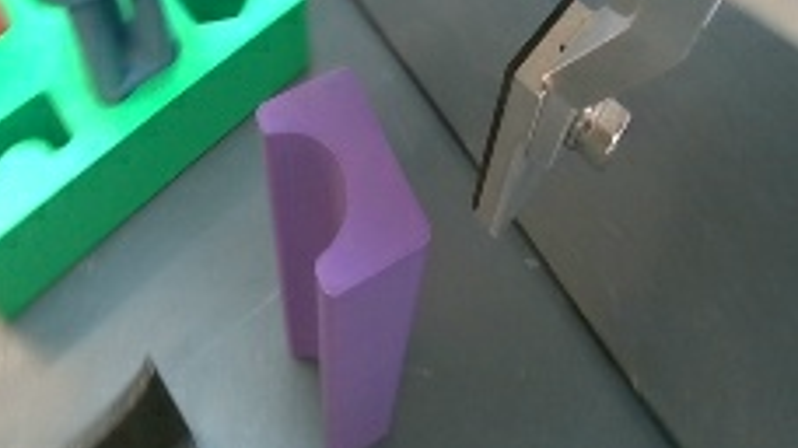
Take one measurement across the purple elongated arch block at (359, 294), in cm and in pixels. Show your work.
True size ≈ 15.4 cm
Opposite edges: (329, 75), (380, 439)
Size in the image = √((380 − 329)² + (439 − 75)²) = 368 px
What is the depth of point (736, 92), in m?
0.265
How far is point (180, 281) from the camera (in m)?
0.320
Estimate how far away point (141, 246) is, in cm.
33.0
